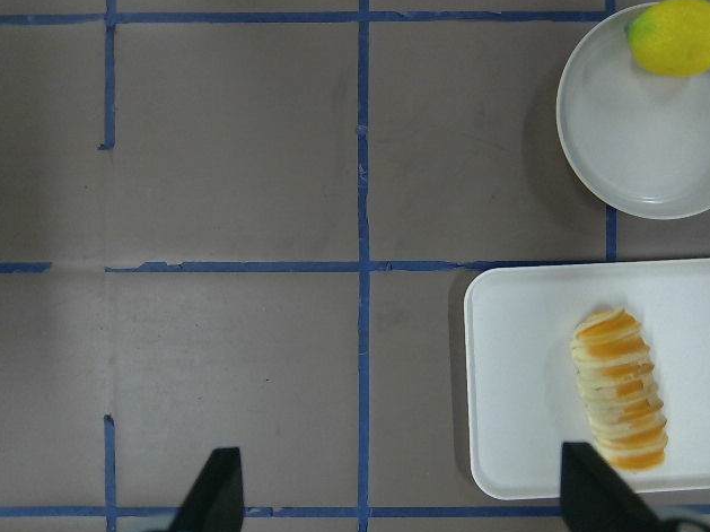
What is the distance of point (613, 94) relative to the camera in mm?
492

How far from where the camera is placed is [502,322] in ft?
1.648

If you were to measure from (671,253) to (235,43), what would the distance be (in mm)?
466

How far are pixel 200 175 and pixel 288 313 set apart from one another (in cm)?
15.7

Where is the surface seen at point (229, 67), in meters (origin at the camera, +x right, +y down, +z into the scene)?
(-0.120, -0.190, 0.501)

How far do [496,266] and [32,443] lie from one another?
48.2 cm

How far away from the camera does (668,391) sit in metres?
0.504

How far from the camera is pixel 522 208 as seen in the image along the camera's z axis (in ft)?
1.642

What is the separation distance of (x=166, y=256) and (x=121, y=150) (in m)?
0.110

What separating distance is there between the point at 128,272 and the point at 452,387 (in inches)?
13.05

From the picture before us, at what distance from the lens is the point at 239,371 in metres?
0.507

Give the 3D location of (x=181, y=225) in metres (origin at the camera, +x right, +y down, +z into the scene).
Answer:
(-0.167, -0.039, 0.504)

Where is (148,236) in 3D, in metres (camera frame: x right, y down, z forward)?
(-0.198, -0.028, 0.504)

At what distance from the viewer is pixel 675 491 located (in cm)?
50.7

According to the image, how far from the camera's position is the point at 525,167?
49.9 centimetres

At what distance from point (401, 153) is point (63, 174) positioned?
0.324 meters

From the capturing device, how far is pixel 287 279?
505 millimetres

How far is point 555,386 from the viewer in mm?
504
